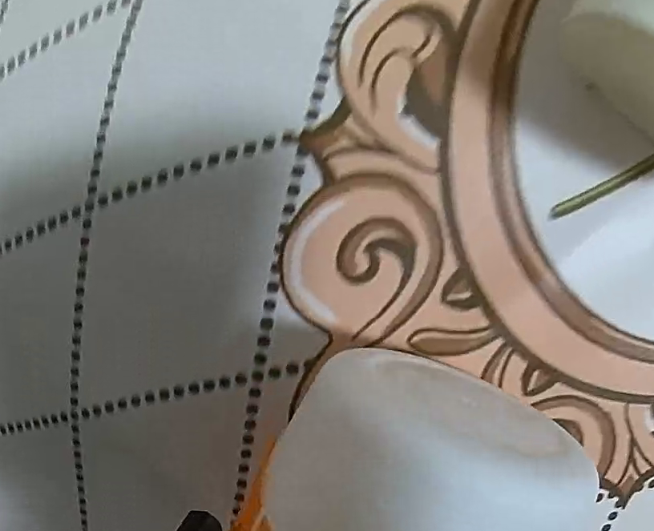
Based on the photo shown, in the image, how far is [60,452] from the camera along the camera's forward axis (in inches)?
5.56

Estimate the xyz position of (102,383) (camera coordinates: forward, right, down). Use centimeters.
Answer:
(13.6, -6.8, 3.2)

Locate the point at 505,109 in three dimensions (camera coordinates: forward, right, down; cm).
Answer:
(11.3, 4.2, -4.1)

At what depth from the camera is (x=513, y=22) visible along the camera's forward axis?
110 millimetres

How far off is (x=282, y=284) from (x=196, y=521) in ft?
0.20

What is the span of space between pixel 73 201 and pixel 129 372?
5.3cm

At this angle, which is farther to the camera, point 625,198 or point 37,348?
point 37,348

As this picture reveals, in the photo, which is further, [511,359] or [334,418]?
[511,359]

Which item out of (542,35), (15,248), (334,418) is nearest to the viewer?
(334,418)

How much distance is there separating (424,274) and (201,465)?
84mm

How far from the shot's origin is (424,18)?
0.11 metres

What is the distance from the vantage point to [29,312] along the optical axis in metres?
0.14

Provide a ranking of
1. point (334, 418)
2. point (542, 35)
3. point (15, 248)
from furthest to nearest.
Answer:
point (15, 248) → point (542, 35) → point (334, 418)

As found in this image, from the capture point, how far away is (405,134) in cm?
11.7

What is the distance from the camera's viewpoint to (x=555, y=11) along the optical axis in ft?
0.35

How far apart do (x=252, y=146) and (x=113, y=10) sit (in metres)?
0.06

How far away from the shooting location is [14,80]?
12.9 cm

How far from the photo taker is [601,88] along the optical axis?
102mm

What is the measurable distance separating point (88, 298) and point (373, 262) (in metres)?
0.08

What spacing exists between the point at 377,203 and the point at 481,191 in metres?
0.03

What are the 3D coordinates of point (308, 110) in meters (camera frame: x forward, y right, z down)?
(0.120, -0.005, -0.039)

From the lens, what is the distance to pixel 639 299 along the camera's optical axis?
11.3cm

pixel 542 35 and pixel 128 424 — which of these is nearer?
pixel 542 35
